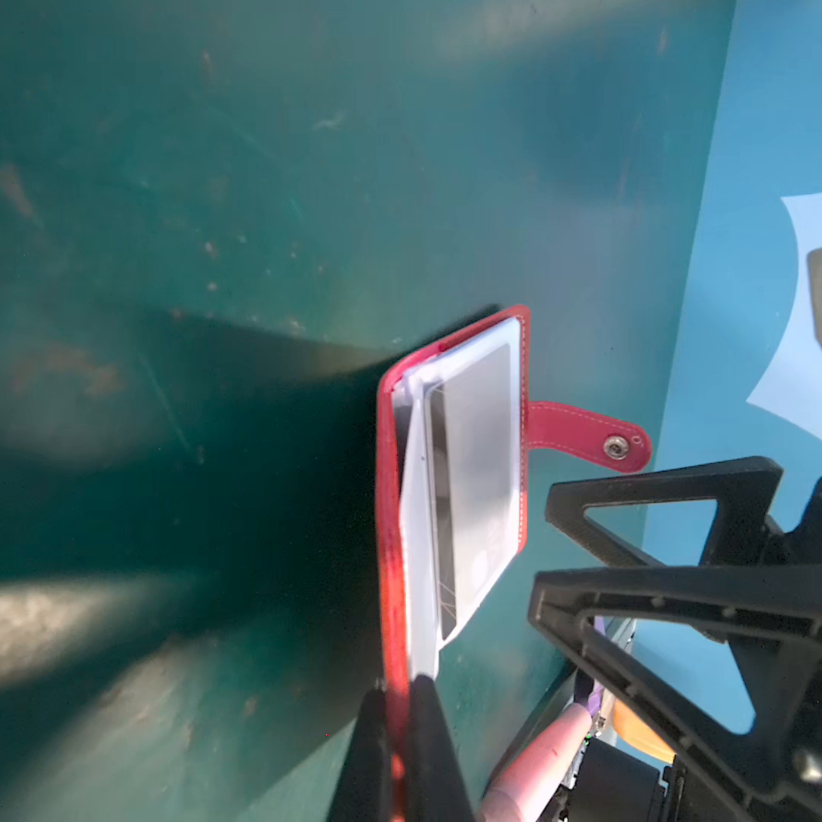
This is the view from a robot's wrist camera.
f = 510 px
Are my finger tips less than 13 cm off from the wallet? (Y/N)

Y.

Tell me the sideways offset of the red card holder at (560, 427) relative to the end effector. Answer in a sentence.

My estimate is 6.4 cm right.

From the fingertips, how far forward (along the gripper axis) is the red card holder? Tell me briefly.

10.5 cm from the fingertips.

